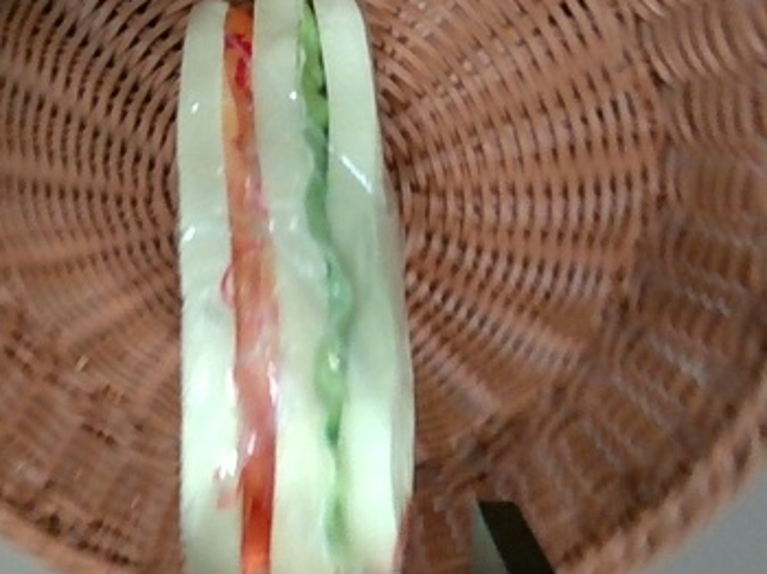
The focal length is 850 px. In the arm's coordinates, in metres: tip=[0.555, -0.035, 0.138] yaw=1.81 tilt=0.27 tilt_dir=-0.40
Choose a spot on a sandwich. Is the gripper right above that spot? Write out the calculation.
Sandwich: pixel (292, 307)
Going straight down, the gripper lands at: (263, 414)
Error right in the picture ≈ 0.006 m
Error up in the picture ≈ 0.023 m
Picture right, in the arm's axes = (cos(yaw), sin(yaw)) = (cos(1.81), sin(1.81)) = (-0.237, 0.972)
Picture up, in the arm's axes = (-sin(yaw), cos(yaw)) = (-0.972, -0.237)
Move = error right × picture right + error up × picture up = 0.006 × (-0.237, 0.972) + 0.023 × (-0.972, -0.237) = (-0.024, 0.000) m
Target = tip + move = (0.555, -0.035) + (-0.024, 0.000) = (0.531, -0.035) m
Distance to move = √((-0.024)² + 0.000²) = 0.024 m
Lined up (within 0.02 m)? 0.024 ≥ 0.02, so no
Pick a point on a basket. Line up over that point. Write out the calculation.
Basket: pixel (638, 143)
Going straight down, the gripper lands at: (263, 414)
Error right in the picture ≈ 0.094 m
Error up in the picture ≈ 0.044 m
Picture right, in the arm's axes = (cos(yaw), sin(yaw)) = (cos(1.81), sin(1.81)) = (-0.237, 0.972)
Picture up, in the arm's axes = (-sin(yaw), cos(yaw)) = (-0.972, -0.237)
Move = error right × picture right + error up × picture up = 0.094 × (-0.237, 0.972) + 0.044 × (-0.972, -0.237) = (-0.065, 0.081) m
Target = tip + move = (0.555, -0.035) + (-0.065, 0.081) = (0.490, 0.046) m
Distance to move = √((-0.065)² + 0.081²) = 0.104 m
Lined up before moving (within 0.02 m)? 0.104 ≥ 0.02, so no
